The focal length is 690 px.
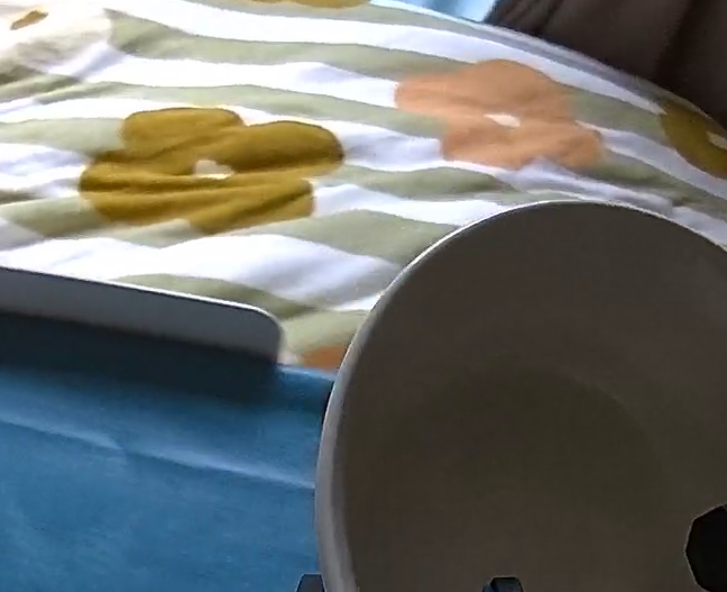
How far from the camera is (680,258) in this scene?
0.127 m

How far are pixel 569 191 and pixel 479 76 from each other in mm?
233

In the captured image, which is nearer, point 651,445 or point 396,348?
point 396,348

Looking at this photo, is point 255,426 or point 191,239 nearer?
point 255,426

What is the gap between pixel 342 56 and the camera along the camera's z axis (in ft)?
2.997

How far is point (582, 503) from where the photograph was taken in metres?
0.137

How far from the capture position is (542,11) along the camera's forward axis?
1146 mm

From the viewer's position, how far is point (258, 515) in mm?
295

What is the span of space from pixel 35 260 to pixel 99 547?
399 millimetres

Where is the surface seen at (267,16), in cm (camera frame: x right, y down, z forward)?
(-14.2, -41.3, 95.1)

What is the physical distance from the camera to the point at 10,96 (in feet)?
2.515

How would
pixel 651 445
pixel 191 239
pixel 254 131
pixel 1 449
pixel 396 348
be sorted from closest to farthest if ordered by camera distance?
pixel 396 348 → pixel 651 445 → pixel 1 449 → pixel 191 239 → pixel 254 131

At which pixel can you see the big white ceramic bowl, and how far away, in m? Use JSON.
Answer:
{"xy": [592, 454], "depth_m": 0.139}

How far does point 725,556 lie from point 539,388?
0.168 feet

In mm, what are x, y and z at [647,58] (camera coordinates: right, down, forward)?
(517, -467, 1178)

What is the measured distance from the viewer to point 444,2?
4.283 feet

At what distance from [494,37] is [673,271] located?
39.55 inches

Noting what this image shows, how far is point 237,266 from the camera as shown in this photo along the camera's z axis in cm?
60.6
